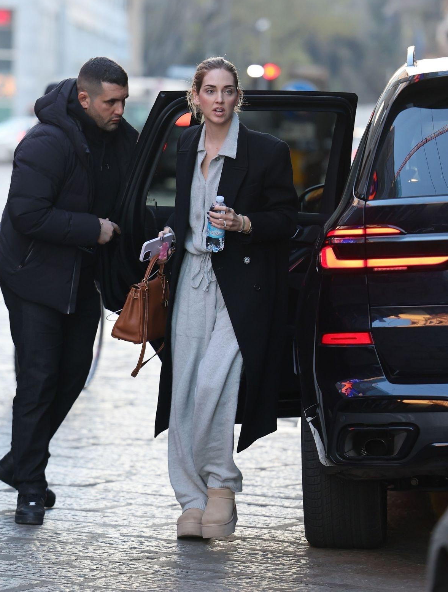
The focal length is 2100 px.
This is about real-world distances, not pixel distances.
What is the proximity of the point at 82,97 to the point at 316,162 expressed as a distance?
52.1ft

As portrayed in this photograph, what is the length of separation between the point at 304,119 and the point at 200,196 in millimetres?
9301

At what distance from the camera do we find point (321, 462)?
22.9 ft

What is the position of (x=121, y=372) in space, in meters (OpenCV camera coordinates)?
(-0.79, 0.59, 16.25)

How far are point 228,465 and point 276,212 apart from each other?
1.05 m

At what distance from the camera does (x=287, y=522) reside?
29.5ft

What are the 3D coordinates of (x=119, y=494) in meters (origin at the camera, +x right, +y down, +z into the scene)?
(-0.49, 0.94, 9.92)

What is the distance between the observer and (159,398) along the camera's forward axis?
8602 millimetres

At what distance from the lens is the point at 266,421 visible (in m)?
8.34

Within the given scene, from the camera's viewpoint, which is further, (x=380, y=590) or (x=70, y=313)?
(x=70, y=313)

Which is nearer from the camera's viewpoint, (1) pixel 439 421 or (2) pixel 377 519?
(1) pixel 439 421

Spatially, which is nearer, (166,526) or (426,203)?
(426,203)

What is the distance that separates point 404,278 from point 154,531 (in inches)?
102

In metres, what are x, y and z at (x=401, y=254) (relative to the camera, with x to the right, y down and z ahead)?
(0.55, -0.13, 6.52)

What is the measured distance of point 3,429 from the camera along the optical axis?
12.4 m

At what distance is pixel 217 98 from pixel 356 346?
72.7 inches

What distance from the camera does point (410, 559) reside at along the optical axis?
25.7 feet

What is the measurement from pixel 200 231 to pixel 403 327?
1.86 meters

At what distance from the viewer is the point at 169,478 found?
8771mm

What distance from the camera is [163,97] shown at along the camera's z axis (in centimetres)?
904

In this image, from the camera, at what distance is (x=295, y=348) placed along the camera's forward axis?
8.48 meters
